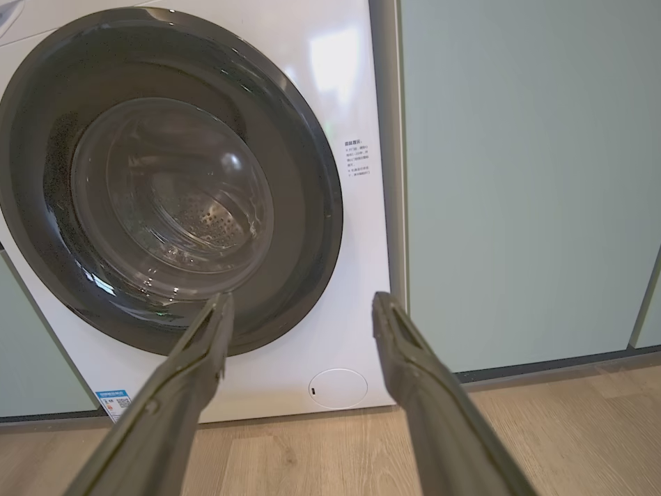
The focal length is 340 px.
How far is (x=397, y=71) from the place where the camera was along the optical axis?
451 millimetres

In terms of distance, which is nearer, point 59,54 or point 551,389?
point 59,54

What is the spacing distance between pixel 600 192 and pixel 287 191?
0.482m

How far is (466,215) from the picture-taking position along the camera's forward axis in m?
0.546

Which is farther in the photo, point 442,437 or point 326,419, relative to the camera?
point 326,419

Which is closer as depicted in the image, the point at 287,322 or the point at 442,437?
the point at 442,437

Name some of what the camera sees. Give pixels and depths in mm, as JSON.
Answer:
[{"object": "washer", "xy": [356, 309], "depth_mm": 586}]

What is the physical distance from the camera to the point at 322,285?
20.14 inches

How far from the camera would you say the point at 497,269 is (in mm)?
593

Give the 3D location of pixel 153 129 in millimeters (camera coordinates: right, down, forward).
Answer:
(-245, -165, 453)

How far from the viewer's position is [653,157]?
0.540 metres

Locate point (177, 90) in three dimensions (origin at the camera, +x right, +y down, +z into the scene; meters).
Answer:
(-0.195, -0.201, 0.419)

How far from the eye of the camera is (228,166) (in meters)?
0.481

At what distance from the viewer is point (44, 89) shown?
1.268ft

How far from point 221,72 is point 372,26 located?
19.6 cm

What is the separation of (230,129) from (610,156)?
555 millimetres

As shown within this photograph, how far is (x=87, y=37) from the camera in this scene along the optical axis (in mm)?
369

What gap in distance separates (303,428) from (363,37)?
2.267 ft
